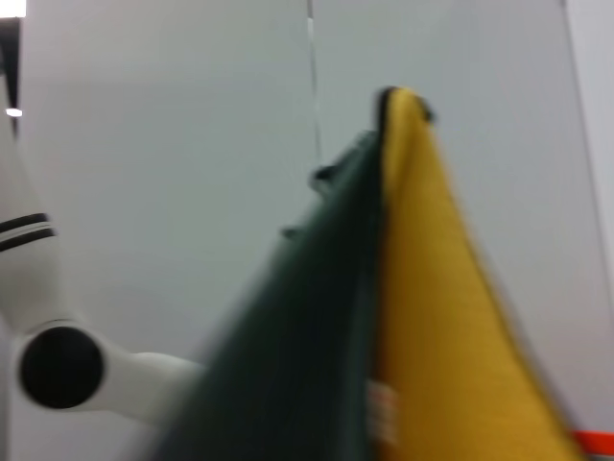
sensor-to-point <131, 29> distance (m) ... 0.804
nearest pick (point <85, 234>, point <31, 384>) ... point <31, 384>
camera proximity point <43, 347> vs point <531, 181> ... point <43, 347>
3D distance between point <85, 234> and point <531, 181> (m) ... 0.625
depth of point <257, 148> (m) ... 0.801
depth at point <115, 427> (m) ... 0.719
